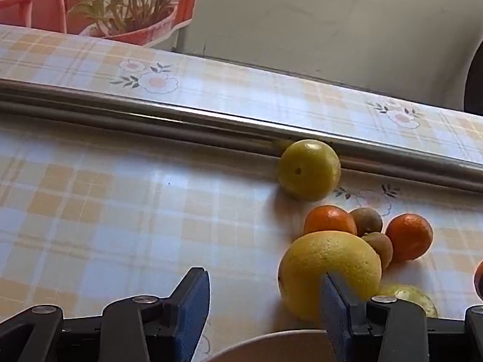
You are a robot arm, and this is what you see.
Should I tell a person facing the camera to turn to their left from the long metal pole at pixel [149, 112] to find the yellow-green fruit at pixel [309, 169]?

yes

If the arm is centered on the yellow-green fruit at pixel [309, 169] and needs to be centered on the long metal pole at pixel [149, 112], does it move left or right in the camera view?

left

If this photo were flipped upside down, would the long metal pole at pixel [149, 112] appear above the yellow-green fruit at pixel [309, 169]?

no

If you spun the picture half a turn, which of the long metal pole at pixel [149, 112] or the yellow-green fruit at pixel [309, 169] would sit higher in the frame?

the yellow-green fruit

